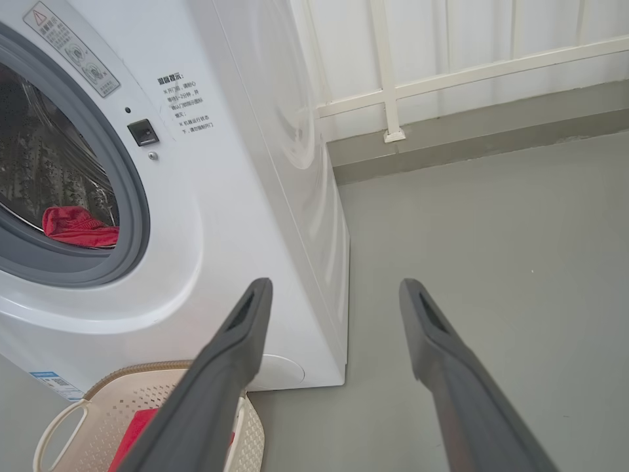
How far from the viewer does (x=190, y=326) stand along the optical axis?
1.497ft

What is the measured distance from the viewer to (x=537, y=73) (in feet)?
3.406

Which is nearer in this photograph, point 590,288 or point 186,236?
point 186,236

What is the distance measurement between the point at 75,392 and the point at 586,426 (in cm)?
86.5

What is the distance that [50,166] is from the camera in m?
0.614

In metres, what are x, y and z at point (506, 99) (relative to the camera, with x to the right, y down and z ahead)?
(0.679, -0.485, 1.099)

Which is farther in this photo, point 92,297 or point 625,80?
point 625,80

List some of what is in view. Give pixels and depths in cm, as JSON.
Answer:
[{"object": "white railing", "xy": [495, 65], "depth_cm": 98.1}]

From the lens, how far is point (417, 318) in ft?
0.267

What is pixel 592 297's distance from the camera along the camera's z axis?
0.533 meters

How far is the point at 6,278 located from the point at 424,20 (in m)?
1.168

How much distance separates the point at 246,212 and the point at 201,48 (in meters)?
0.148

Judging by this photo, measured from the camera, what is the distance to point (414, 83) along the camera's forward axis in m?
1.016

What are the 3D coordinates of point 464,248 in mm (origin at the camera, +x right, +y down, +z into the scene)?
(342, 29, 720)

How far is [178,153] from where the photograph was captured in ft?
0.977

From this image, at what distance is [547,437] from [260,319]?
1.670 feet

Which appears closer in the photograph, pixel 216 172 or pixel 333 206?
pixel 216 172

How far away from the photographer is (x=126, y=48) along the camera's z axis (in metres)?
0.249
